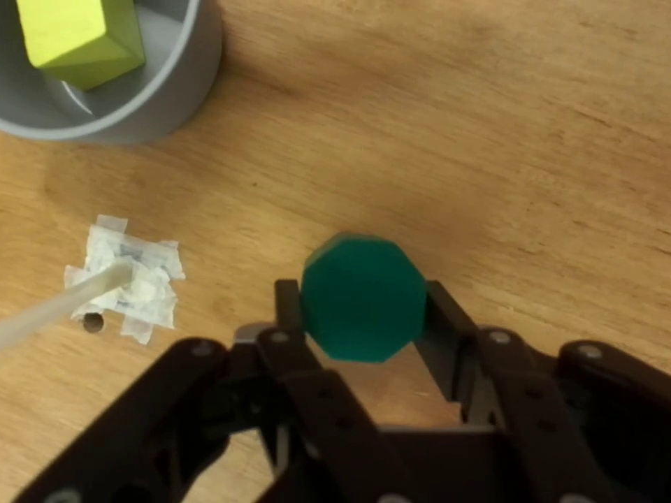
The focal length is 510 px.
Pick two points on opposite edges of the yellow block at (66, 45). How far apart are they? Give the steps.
True size ≈ 4.2 cm
Edges: (24, 45), (142, 45)
Apparent size = 142 - 24 = 118 px
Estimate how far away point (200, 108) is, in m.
0.198
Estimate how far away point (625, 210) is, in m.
0.179
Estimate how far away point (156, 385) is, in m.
0.105
